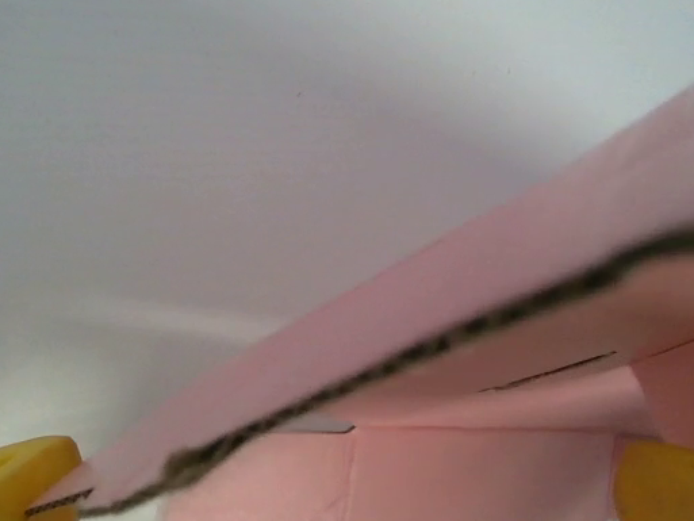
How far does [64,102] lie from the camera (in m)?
0.13

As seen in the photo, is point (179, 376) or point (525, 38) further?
point (525, 38)

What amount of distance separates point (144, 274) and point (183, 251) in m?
0.01

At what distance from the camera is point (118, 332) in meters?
0.14

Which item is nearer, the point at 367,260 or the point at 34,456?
the point at 34,456

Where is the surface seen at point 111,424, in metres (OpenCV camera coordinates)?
(-0.060, 0.042, 0.134)

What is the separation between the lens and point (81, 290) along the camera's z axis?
13.3 centimetres

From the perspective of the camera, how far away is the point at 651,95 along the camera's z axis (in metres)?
0.27

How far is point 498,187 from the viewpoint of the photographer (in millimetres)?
210

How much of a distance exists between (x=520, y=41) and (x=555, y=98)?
0.097 ft

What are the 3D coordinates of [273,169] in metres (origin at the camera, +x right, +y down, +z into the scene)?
(-0.022, -0.027, 0.161)

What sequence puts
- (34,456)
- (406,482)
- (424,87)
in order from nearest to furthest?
(34,456)
(406,482)
(424,87)

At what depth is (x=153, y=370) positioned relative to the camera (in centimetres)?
14.0

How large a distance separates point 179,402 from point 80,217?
0.05 m

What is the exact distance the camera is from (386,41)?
0.19 m

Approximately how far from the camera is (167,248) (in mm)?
144

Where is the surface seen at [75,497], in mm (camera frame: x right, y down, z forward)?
(-47, 41, 91)

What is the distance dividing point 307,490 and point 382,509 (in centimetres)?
2.7

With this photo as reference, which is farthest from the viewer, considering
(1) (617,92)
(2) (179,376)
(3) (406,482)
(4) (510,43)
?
(1) (617,92)

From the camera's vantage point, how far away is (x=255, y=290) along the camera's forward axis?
0.512 feet

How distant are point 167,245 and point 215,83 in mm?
49

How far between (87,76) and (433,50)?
0.12 meters

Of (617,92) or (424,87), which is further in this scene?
(617,92)
